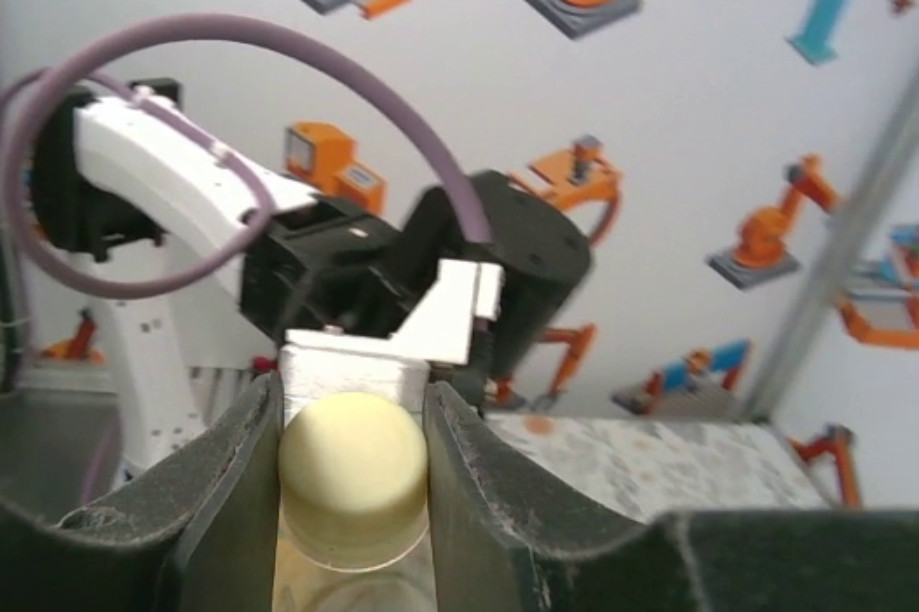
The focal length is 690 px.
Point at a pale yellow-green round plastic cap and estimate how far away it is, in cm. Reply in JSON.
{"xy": [351, 448], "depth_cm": 13.0}
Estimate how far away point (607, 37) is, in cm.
72.3
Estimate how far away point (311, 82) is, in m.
0.739
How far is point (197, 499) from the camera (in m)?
0.082
